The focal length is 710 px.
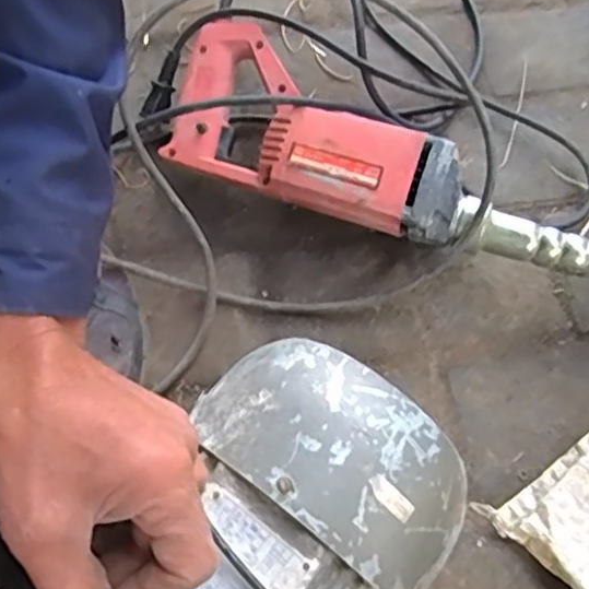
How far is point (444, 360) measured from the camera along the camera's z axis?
1.880 ft

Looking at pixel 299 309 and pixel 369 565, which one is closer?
pixel 369 565

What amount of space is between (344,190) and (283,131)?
0.073 meters

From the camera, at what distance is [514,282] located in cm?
60.2

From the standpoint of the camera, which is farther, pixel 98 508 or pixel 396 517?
pixel 396 517

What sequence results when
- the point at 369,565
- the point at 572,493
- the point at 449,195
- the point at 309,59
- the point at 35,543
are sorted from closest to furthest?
the point at 35,543
the point at 369,565
the point at 572,493
the point at 449,195
the point at 309,59

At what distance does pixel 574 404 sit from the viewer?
1.823 ft

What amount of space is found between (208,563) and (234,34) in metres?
0.475

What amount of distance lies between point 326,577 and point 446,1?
64.3 centimetres

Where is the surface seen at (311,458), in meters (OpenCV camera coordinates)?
(0.009, 0.083, 0.362)

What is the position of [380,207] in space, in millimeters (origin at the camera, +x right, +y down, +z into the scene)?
(69, -70, 562)

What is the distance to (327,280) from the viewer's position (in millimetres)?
605

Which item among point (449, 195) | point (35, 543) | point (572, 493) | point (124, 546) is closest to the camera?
point (35, 543)

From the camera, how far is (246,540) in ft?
1.165

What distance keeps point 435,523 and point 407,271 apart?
0.277 metres

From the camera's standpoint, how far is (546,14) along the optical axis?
29.93 inches

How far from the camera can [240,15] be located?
25.21 inches

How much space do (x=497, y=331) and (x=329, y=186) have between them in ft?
0.601

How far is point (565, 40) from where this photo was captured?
2.418ft

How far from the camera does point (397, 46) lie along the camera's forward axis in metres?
0.732

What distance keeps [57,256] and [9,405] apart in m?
0.065

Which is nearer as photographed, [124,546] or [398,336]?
[124,546]

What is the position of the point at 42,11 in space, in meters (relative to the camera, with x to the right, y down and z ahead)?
(-0.109, -0.123, 0.311)
